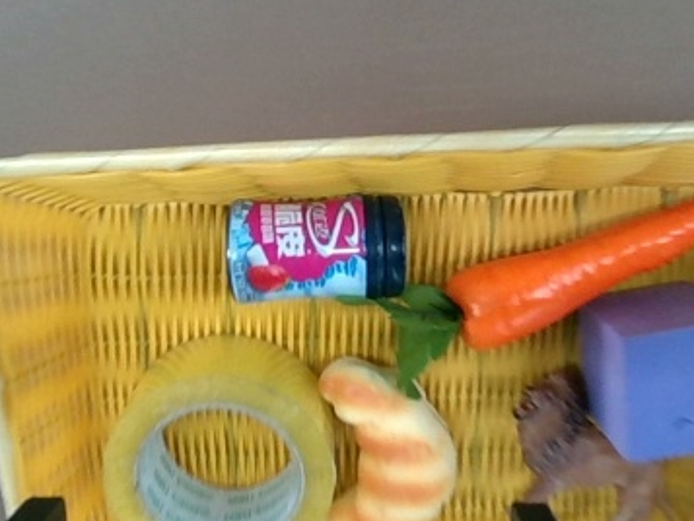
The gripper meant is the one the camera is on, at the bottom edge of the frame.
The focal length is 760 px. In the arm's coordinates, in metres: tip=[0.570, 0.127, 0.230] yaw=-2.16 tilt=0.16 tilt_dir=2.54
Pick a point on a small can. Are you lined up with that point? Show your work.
Small can: pixel (315, 251)
Where the gripper would land: (317, 272)
Gap right in the picture ≈ 0.000 m
Gap up in the picture ≈ 0.009 m
Picture right, in the arm's axes = (cos(yaw), sin(yaw)) = (cos(-2.16), sin(-2.16)) = (-0.556, -0.831)
Picture up, in the arm's axes = (-sin(yaw), cos(yaw)) = (0.831, -0.556)
Move = gap right × picture right + gap up × picture up = 0.000 × (-0.556, -0.831) + 0.009 × (0.831, -0.556) = (0.007, -0.005) m
Target = tip + move = (0.570, 0.127) + (0.007, -0.005) = (0.577, 0.122) m
Length of the move = √(0.007² + (-0.005)²) = 0.009 m
Lined up (within 0.02 m)? 0.009 < 0.02, so yes
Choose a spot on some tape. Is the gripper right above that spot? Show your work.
Tape: pixel (220, 451)
Where the gripper would land: (317, 272)
Gap right in the picture ≈ -0.057 m
Gap up in the picture ≈ -0.121 m
Picture right, in the arm's axes = (cos(yaw), sin(yaw)) = (cos(-2.16), sin(-2.16)) = (-0.556, -0.831)
Picture up, in the arm's axes = (-sin(yaw), cos(yaw)) = (0.831, -0.556)
Move = gap right × picture right + gap up × picture up = -0.057 × (-0.556, -0.831) + (-0.121) × (0.831, -0.556) = (-0.069, 0.115) m
Target = tip + move = (0.570, 0.127) + (-0.069, 0.115) = (0.501, 0.242) m
Length of the move = √((-0.069)² + 0.115²) = 0.134 m
Lined up (within 0.02 m)? 0.134 ≥ 0.02, so no
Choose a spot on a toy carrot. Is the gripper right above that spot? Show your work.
Toy carrot: pixel (574, 280)
Where the gripper would land: (317, 272)
Gap right in the picture ≈ 0.120 m
Gap up in the picture ≈ -0.012 m
Picture right, in the arm's axes = (cos(yaw), sin(yaw)) = (cos(-2.16), sin(-2.16)) = (-0.556, -0.831)
Picture up, in the arm's axes = (-sin(yaw), cos(yaw)) = (0.831, -0.556)
Move = gap right × picture right + gap up × picture up = 0.120 × (-0.556, -0.831) + (-0.012) × (0.831, -0.556) = (-0.077, -0.093) m
Target = tip + move = (0.570, 0.127) + (-0.077, -0.093) = (0.493, 0.034) m
Length of the move = √((-0.077)² + (-0.093)²) = 0.121 m
Lined up (within 0.02 m)? 0.121 ≥ 0.02, so no
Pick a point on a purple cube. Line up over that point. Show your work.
Purple cube: pixel (663, 370)
Where the gripper would land: (317, 272)
Gap right in the picture ≈ 0.155 m
Gap up in the picture ≈ -0.046 m
Picture right, in the arm's axes = (cos(yaw), sin(yaw)) = (cos(-2.16), sin(-2.16)) = (-0.556, -0.831)
Picture up, in the arm's axes = (-sin(yaw), cos(yaw)) = (0.831, -0.556)
Move = gap right × picture right + gap up × picture up = 0.155 × (-0.556, -0.831) + (-0.046) × (0.831, -0.556) = (-0.124, -0.103) m
Target = tip + move = (0.570, 0.127) + (-0.124, -0.103) = (0.446, 0.024) m
Length of the move = √((-0.124)² + (-0.103)²) = 0.161 m
Lined up before moving (within 0.02 m)? 0.161 ≥ 0.02, so no
